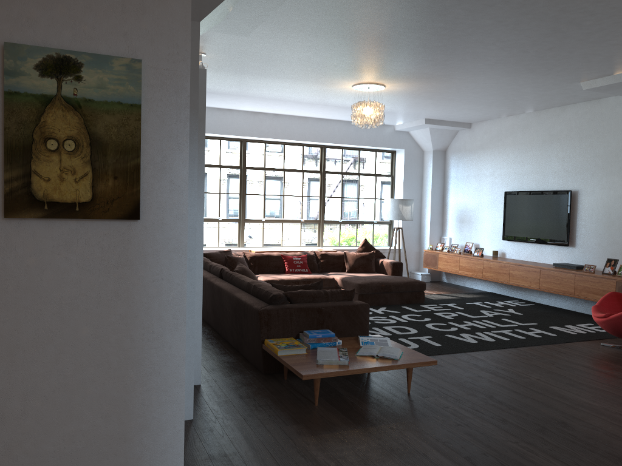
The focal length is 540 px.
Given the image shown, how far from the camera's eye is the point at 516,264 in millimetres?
8223

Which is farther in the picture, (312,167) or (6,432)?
(312,167)

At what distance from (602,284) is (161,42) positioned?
6572mm

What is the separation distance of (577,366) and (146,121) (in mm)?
4555

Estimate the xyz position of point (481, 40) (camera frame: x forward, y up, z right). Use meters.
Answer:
(5.02, 1.79, 1.59)

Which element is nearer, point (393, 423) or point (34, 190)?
point (34, 190)

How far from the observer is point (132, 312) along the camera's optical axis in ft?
6.83

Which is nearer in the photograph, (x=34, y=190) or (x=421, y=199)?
(x=34, y=190)

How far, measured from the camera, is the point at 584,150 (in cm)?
763

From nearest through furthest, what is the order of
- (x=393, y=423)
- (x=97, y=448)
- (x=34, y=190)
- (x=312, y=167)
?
(x=34, y=190) < (x=97, y=448) < (x=393, y=423) < (x=312, y=167)

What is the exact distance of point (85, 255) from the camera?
200cm

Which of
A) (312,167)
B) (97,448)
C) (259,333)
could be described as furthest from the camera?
(312,167)

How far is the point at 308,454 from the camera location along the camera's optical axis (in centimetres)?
306

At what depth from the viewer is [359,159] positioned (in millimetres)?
10509

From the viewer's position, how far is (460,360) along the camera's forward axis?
5.06 meters

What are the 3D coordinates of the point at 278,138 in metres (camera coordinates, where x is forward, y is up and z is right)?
(9.42, 1.66, -0.57)

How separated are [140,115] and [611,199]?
7012 mm

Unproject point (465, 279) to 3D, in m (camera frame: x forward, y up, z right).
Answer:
(9.95, -0.86, 2.85)

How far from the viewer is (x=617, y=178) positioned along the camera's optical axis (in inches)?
282

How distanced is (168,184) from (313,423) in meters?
2.07

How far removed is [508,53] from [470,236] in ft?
16.1

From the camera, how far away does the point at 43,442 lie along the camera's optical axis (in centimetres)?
198

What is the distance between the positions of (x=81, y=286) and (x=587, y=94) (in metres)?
7.15
